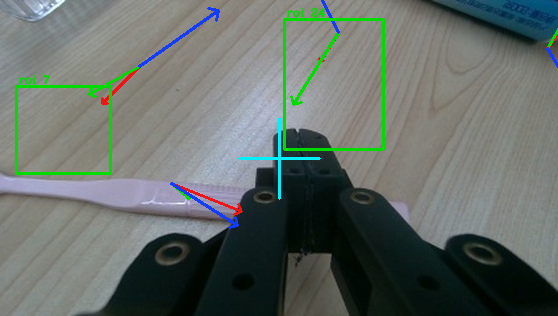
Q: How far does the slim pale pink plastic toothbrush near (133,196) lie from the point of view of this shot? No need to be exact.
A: around 11 cm
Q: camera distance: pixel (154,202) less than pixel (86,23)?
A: yes
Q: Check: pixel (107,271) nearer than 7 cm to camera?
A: no
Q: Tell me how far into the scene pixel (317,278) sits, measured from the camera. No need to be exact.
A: around 11 cm
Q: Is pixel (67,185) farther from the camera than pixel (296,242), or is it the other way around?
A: pixel (67,185)
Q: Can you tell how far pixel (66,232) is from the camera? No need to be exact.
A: around 11 cm
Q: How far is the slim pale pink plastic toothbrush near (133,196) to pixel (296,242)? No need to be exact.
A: around 7 cm
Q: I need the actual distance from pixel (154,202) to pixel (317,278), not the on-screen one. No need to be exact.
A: around 7 cm
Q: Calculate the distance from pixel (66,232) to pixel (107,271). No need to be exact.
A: around 2 cm
